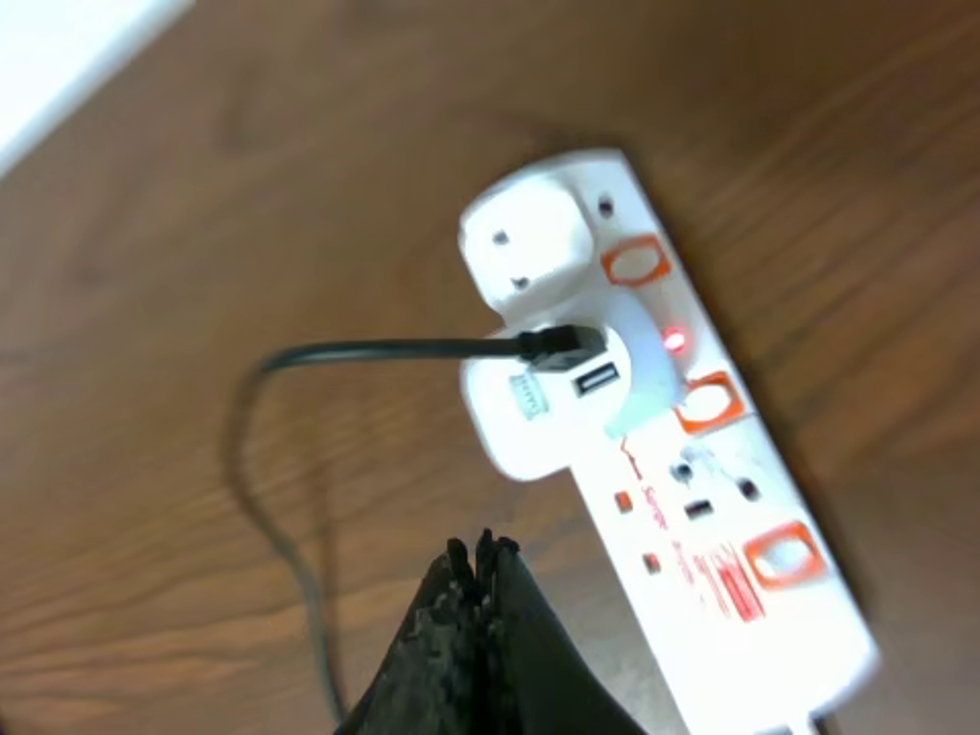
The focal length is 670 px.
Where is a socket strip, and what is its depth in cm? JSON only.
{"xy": [727, 570], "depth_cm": 21.5}
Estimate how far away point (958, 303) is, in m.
0.214
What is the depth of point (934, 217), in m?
0.218
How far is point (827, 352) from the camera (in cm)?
22.9
